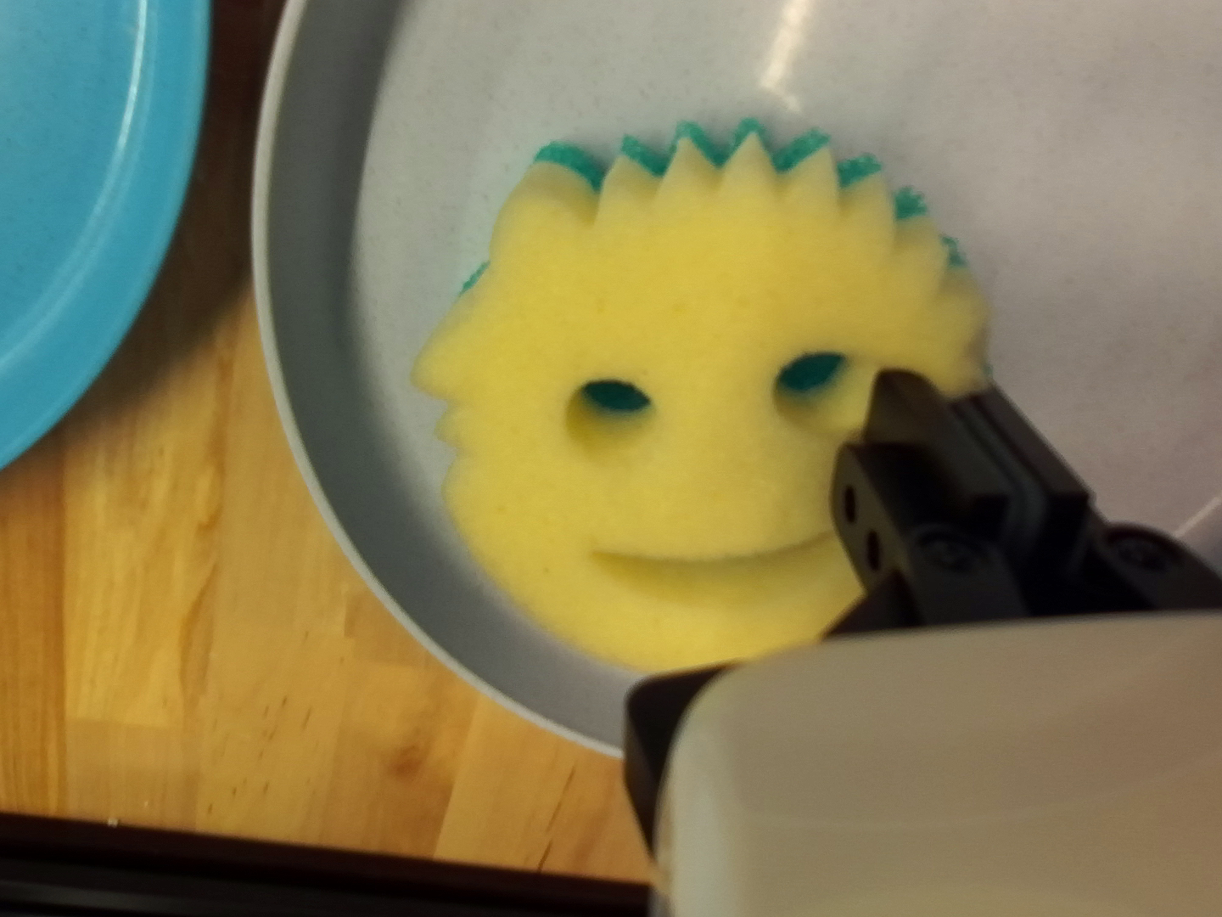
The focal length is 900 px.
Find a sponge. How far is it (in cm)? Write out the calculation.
Pixel: (658, 475)
Opposite edges: (546, 628), (828, 149)
Size in the image = sqrt((828 - 546)^2 + (628 - 149)^2) = 556 px
Physical size: about 9.9 cm
Distance from the camera = focal length * physical size / size in the image = 900 * 9.9 / 556 = 16.0 cm
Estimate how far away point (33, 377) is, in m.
0.175
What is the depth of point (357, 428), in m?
0.190
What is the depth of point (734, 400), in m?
0.152
